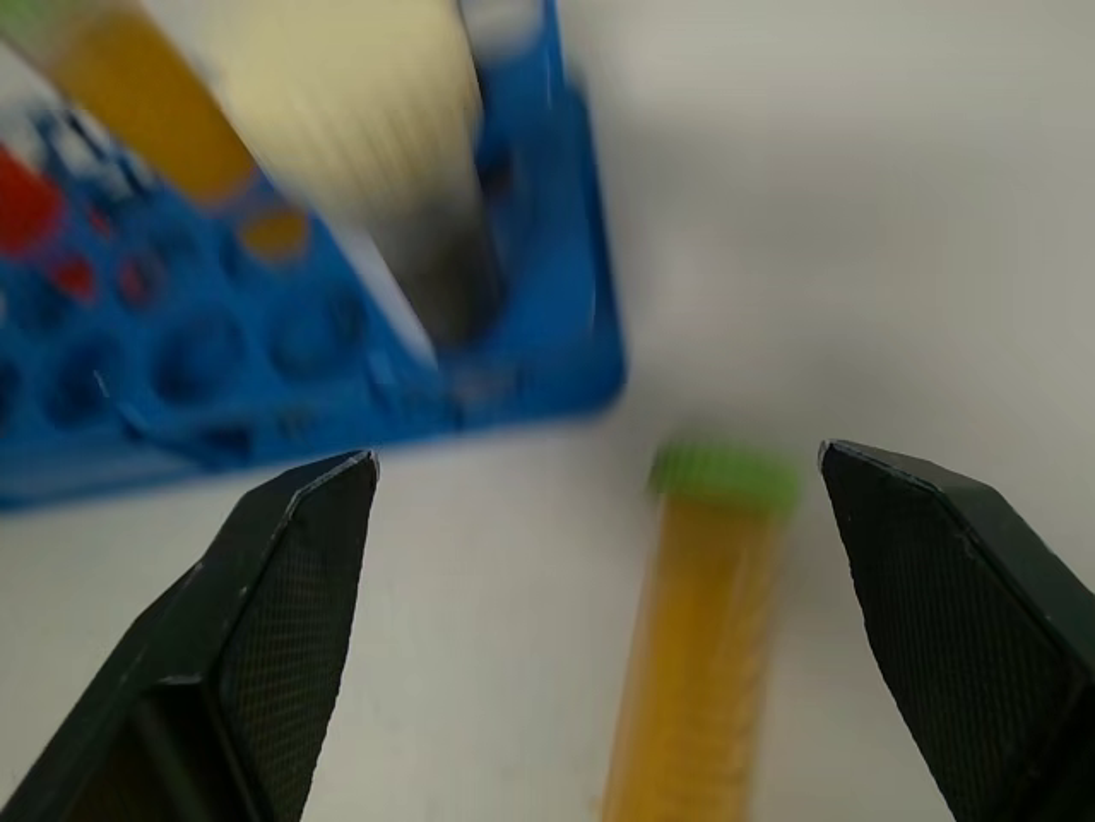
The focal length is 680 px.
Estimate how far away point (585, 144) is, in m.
0.18
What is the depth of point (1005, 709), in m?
0.06
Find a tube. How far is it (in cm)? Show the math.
Pixel: (702, 649)
Opposite edges: (635, 627), (765, 646)
Span in pixels = sqrt((765 - 635)^2 + (646 - 627)^2) = 131 px
Actual span: about 3.1 cm
Depth = focal length * actual span / span in pixels = 680 * 3.1 / 131 = 16.1 cm
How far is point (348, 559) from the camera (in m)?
0.09
